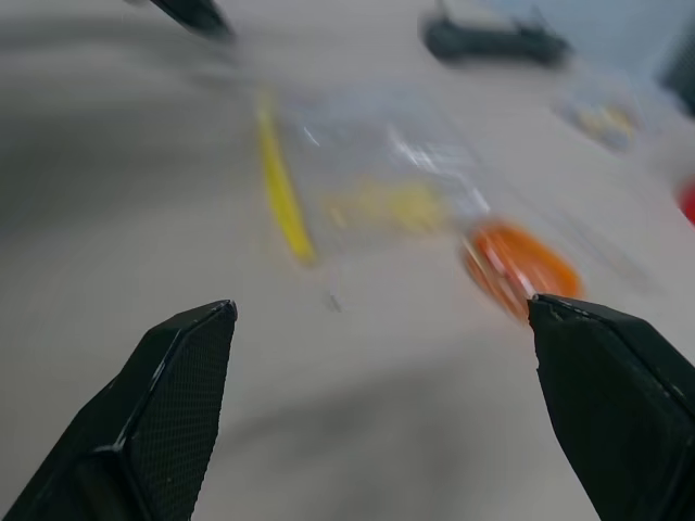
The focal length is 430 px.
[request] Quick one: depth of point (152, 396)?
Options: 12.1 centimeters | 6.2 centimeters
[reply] 6.2 centimeters
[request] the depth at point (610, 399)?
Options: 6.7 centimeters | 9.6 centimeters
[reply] 6.7 centimeters
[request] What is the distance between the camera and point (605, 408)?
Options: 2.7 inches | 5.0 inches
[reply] 2.7 inches
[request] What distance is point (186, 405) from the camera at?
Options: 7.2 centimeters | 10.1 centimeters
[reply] 7.2 centimeters
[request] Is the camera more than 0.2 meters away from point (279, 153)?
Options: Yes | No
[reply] Yes
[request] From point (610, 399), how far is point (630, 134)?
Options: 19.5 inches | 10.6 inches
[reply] 19.5 inches
